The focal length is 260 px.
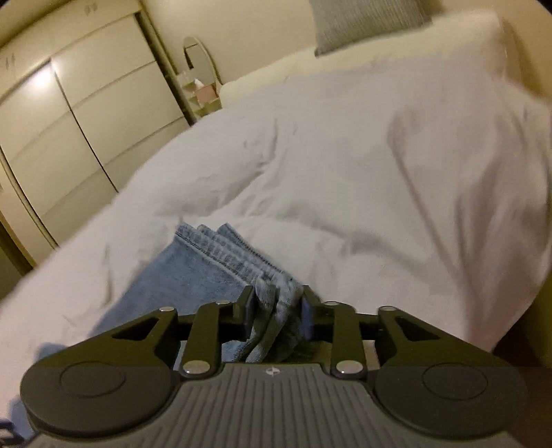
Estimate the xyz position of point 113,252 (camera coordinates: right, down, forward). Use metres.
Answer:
(-0.367, 0.035, 0.495)

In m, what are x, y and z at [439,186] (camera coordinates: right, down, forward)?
(0.139, -0.043, 0.187)

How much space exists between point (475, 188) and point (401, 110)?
0.136 meters

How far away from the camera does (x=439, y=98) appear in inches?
9.85

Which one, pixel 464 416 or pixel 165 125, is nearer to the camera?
pixel 464 416

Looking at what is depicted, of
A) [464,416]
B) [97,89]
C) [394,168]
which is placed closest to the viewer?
[464,416]

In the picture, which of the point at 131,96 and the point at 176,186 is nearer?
the point at 176,186

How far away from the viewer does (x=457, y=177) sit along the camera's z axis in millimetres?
182

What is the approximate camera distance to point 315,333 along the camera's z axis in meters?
0.093

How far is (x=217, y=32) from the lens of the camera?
1066mm

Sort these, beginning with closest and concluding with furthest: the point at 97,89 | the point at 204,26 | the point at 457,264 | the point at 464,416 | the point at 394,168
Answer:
the point at 464,416 < the point at 457,264 < the point at 394,168 < the point at 204,26 < the point at 97,89

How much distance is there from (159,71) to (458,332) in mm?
2417

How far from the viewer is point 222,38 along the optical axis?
107.9 centimetres

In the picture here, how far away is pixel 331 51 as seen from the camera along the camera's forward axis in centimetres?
64.6

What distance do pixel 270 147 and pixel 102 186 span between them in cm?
191.9

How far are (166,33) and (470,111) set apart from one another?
2.133 metres

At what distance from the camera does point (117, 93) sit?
1.572m

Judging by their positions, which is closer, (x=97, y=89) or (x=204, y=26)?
(x=204, y=26)

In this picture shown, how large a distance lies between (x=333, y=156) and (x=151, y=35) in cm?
235.0

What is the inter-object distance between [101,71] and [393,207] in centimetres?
239.8

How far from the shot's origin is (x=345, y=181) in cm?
25.3

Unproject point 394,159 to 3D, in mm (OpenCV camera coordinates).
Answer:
(112, -74, 221)

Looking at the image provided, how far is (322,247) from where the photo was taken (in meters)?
0.234
